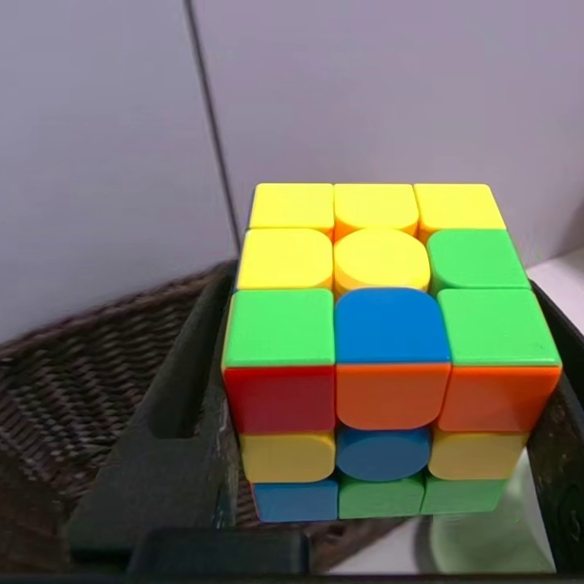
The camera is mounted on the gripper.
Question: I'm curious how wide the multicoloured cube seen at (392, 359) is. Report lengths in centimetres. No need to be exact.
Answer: Probably around 6 centimetres.

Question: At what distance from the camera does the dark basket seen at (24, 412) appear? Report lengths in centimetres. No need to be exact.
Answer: The dark basket seen at (24, 412) sits about 30 centimetres away.

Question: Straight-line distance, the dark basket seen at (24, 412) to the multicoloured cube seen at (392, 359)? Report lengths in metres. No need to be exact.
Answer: 0.29 metres

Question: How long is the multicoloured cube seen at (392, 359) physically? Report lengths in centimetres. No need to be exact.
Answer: 8 centimetres, roughly.

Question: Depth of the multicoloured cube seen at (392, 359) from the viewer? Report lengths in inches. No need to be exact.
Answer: The camera is 4 inches from the multicoloured cube seen at (392, 359).

